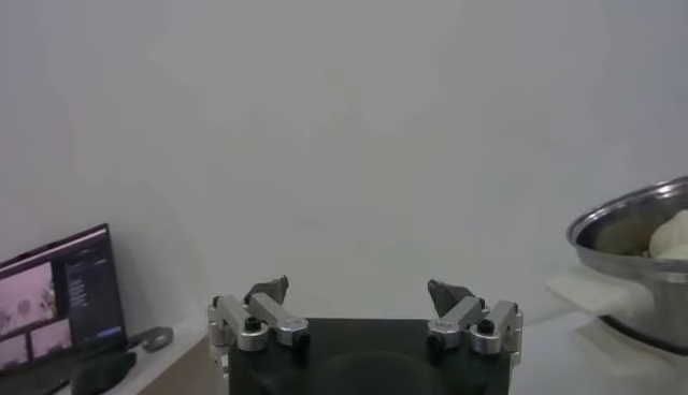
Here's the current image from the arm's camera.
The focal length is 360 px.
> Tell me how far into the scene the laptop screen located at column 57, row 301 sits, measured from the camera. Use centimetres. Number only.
74.8
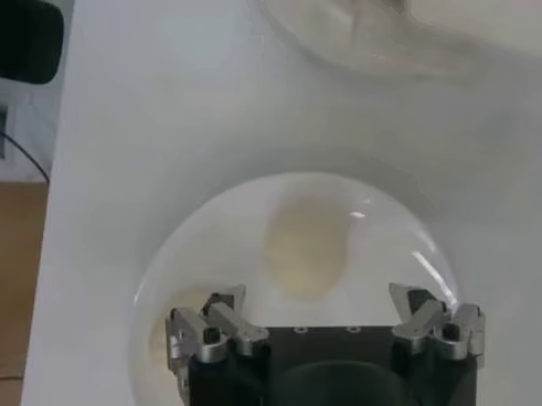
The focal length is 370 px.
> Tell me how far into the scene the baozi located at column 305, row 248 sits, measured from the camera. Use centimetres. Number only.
33.9
